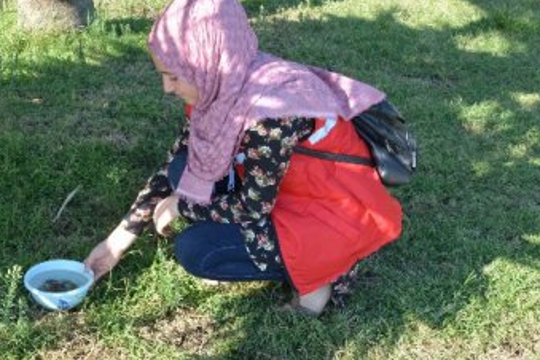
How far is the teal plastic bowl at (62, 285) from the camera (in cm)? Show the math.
Edge pixels: (22, 281), (94, 281)
Physical size ≈ 22.6 cm
Apparent size = 94 − 22 = 72 px
Focal length ≈ 1040 px
Distance = focal length × physical size / apparent size = 1040 × 22.6 / 72 = 326.4 cm
